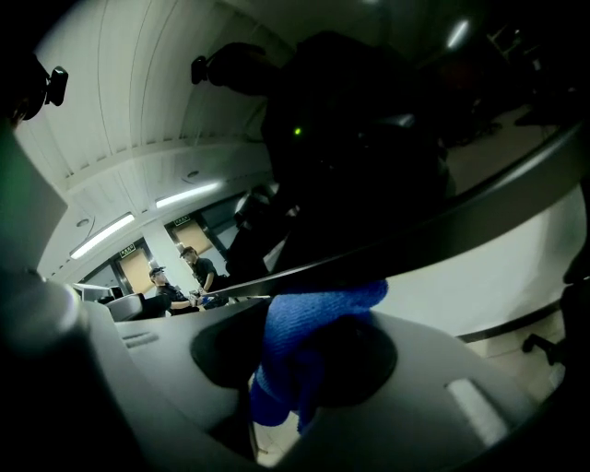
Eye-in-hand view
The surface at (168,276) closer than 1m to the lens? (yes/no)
no

